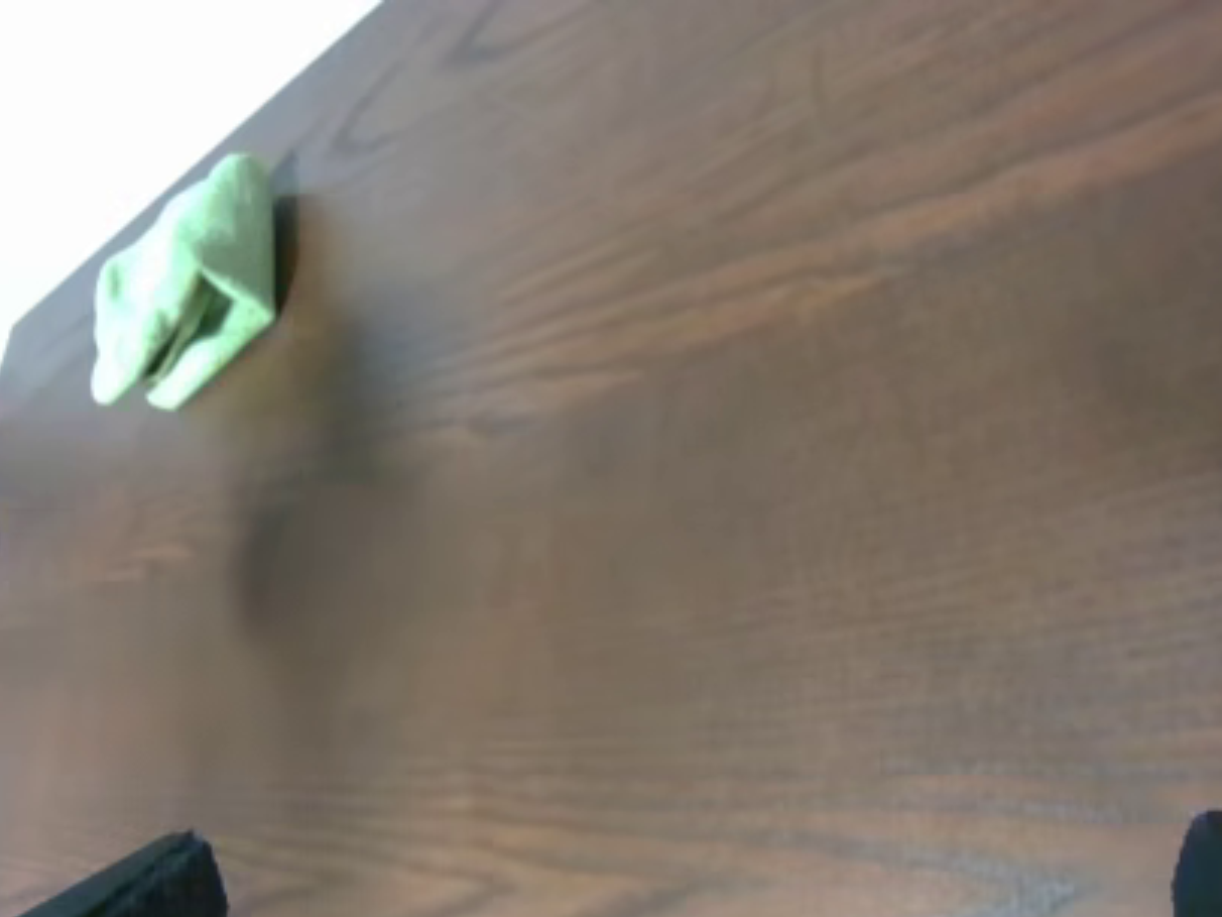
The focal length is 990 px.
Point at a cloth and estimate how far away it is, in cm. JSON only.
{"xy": [186, 289], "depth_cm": 55.2}
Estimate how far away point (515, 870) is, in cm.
33.4
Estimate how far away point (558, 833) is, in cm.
32.7
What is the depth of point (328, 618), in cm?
44.8
